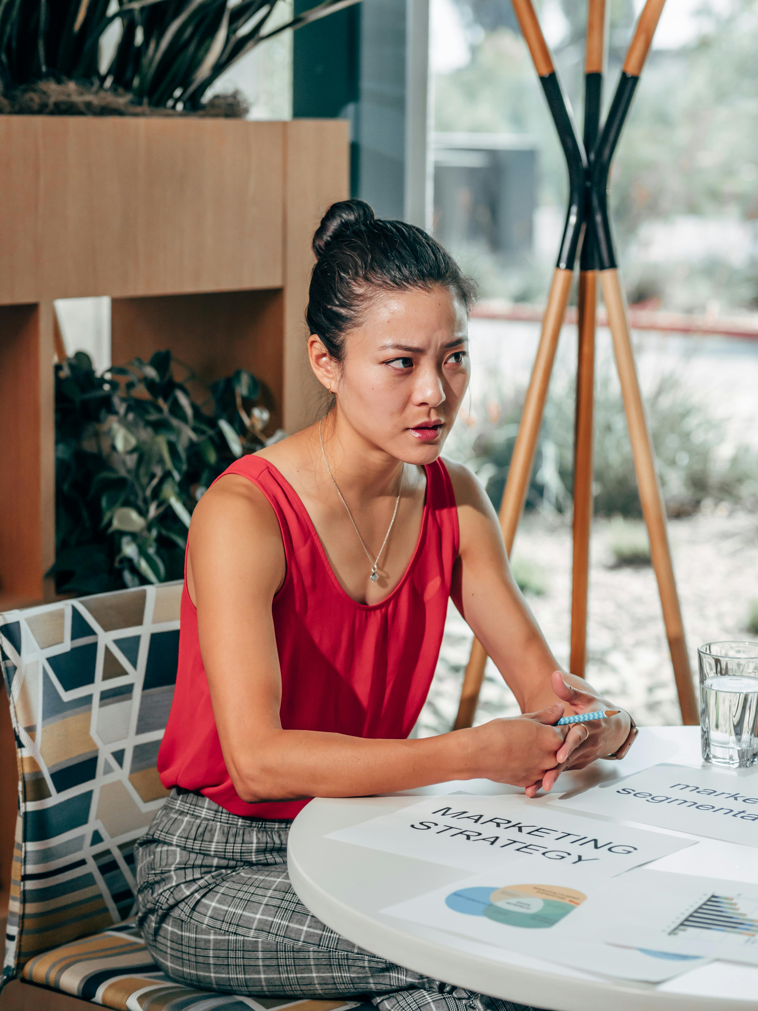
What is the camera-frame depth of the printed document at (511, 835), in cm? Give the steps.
Opposite edges: (337, 831), (692, 842)
Physical size across the view ≈ 32.0 cm
Size in pixels = √((692 - 337)² + (842 - 831)²) = 355 px
Focal length ≈ 2110 px
Distance from the camera = focal length · physical size / size in pixels = 2110 · 32.0 / 355 = 190.2 cm
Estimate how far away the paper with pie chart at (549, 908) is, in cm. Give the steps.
Opposite edges: (436, 890), (709, 961)
Physical size across the view ≈ 23.4 cm
Size in pixels = √((709 - 436)² + (961 - 890)²) = 282 px
Distance from the camera = focal length · physical size / size in pixels = 2110 · 23.4 / 282 = 175.1 cm
